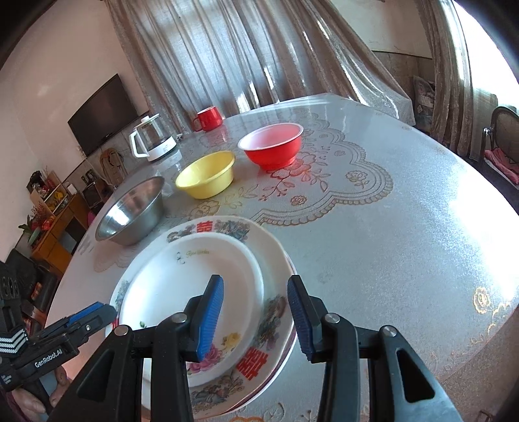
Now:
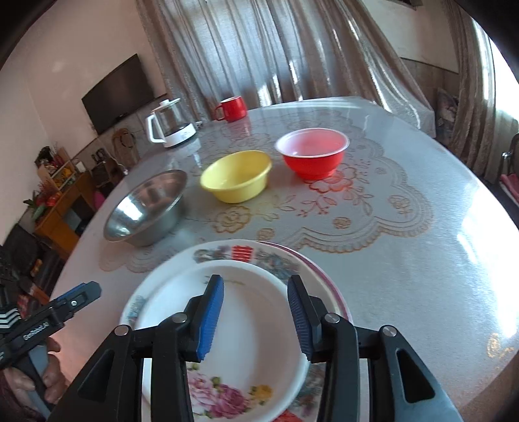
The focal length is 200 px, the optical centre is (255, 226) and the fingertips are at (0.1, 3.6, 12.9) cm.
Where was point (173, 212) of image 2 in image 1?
[153, 211]
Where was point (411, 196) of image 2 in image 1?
[369, 170]
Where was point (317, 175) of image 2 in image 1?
[277, 164]
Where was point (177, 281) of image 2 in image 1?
[154, 261]
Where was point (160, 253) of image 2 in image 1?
[144, 248]
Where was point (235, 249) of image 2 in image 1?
[199, 225]
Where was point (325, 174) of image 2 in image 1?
[286, 163]
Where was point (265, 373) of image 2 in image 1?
[233, 323]
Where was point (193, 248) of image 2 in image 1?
[167, 233]
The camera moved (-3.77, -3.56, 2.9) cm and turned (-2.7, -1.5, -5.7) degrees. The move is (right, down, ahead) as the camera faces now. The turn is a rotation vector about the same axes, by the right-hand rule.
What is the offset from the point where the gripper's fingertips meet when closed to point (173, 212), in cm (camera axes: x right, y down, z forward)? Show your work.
Match in image 1: (153, 211)
Lens distortion: too large to triangulate
Depth by eye ≈ 27.6 cm
Right of the camera ≈ -12.1 cm
Down from the camera ≈ -2.1 cm
From the fingertips = (right, down, depth) - fingertips = (-12.1, -2.1, 27.6) - (0.1, 3.6, 12.9) = (-12.2, -5.7, 14.7) cm
Between the fingers? no
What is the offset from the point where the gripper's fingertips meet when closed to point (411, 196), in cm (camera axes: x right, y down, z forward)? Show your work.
Match in image 1: (369, 170)
Lens distortion: too large to triangulate
Depth by eye ≈ 22.0 cm
Right of the camera ≈ 22.5 cm
Down from the camera ≈ -4.3 cm
From the fingertips = (right, down, depth) - fingertips = (22.5, -4.3, 22.0) - (0.1, 3.6, 12.9) = (22.4, -7.9, 9.1) cm
Between the fingers? no
